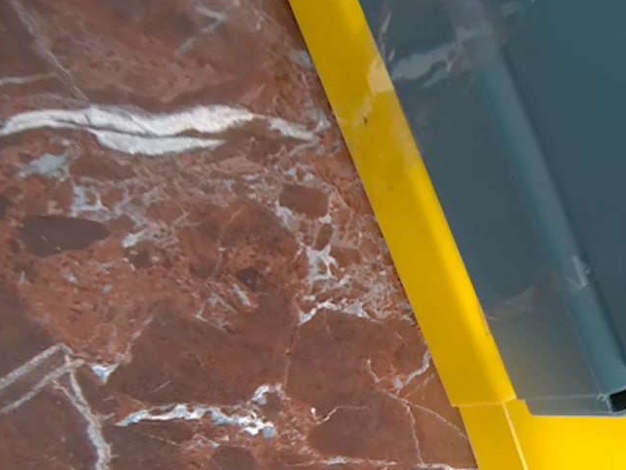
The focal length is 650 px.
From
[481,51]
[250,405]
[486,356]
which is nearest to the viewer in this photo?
[481,51]

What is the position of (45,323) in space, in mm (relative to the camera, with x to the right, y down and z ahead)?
(-92, 33, 287)

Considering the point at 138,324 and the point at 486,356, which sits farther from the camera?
the point at 138,324

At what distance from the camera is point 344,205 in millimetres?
310

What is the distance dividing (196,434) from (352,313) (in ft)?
0.25

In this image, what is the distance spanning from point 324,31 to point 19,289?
0.14m

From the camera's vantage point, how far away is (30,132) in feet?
1.00

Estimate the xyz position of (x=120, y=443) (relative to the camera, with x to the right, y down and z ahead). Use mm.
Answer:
(-67, 75, 278)

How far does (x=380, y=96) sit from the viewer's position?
0.24 m

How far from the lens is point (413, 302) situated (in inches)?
11.46

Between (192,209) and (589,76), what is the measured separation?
0.20 m

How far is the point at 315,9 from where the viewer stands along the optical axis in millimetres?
285

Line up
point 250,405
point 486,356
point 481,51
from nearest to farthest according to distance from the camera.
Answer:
1. point 481,51
2. point 486,356
3. point 250,405

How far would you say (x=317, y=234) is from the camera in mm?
306

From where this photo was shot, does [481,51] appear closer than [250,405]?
Yes

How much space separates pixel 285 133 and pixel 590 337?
0.19 meters

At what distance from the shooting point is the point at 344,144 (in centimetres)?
31.7

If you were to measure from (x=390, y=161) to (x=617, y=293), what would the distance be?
0.419ft

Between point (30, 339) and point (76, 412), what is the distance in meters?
0.03

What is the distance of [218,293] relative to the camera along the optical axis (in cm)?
29.5

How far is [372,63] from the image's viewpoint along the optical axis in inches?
9.58

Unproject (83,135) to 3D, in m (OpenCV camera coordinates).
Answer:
(-0.083, -0.035, 0.306)
